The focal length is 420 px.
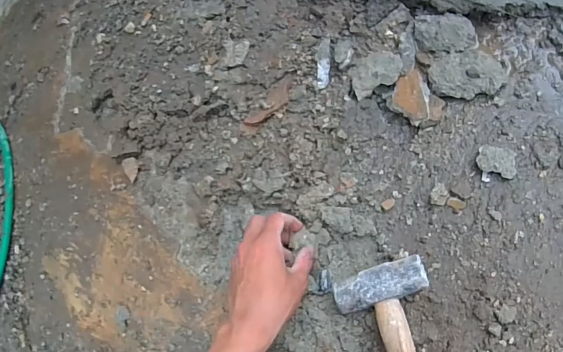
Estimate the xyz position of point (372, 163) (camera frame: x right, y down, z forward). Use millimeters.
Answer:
(110, -17, 502)

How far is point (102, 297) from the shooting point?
596mm

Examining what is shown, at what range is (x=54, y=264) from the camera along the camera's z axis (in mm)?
650

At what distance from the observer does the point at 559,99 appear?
1.405ft

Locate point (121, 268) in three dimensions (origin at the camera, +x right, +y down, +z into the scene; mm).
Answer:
(-246, 130, 588)

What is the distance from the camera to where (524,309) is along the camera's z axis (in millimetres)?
389

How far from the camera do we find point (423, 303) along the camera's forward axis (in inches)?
17.13

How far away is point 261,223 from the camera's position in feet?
1.457

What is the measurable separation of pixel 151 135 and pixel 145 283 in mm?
217

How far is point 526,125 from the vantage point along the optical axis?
0.438m

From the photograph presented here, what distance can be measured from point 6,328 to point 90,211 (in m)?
0.351

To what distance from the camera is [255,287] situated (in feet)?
1.271

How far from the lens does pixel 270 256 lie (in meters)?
0.405

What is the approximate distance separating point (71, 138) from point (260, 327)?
0.518 m

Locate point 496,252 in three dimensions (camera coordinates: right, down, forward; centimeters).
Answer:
(24.0, 7.7, 41.3)

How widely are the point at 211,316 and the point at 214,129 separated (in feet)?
0.835
